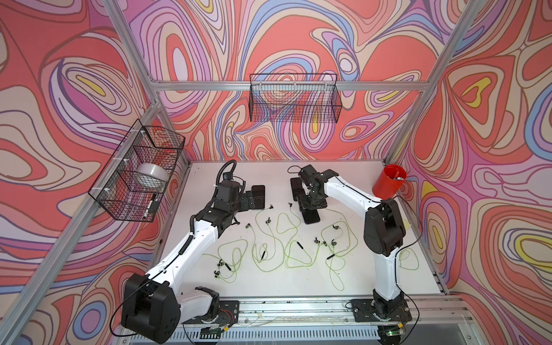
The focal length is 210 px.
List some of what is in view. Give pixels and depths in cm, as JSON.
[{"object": "white tape roll", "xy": [150, 174], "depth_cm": 74.3}]
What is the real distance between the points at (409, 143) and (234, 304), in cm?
109.5
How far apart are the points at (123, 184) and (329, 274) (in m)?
0.825
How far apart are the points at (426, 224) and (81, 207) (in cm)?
128.8
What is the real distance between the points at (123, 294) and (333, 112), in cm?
90.5
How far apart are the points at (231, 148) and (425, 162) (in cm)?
96.8
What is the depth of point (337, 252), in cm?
89.4
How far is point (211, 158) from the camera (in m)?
1.250
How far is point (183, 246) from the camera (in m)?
0.477
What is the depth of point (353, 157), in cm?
126.2
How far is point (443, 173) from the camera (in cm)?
84.3
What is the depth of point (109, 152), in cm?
68.1
